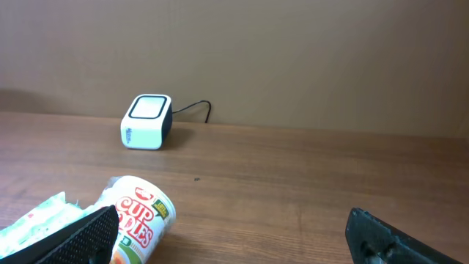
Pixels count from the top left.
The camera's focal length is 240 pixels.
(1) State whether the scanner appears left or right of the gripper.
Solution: Left
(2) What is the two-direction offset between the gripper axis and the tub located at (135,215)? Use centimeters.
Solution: 9.9 centimetres to the left, then 10.7 centimetres down
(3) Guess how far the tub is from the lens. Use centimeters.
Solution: 24.1 centimetres
